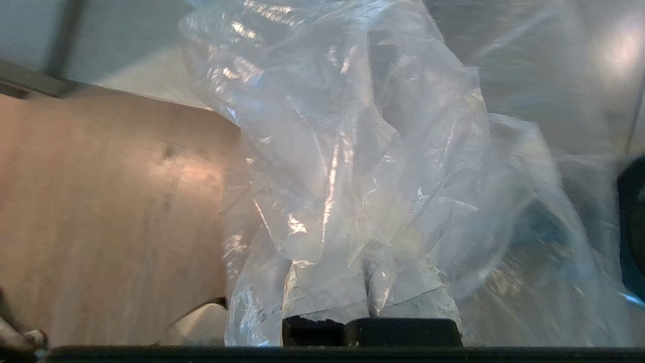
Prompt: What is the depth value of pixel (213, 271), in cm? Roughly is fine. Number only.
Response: 89

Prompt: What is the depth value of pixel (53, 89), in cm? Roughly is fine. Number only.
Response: 134

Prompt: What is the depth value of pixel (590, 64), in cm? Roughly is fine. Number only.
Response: 62

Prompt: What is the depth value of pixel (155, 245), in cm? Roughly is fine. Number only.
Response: 99

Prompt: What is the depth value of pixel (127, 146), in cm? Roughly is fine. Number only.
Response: 113

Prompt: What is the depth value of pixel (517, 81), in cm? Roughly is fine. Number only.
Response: 67

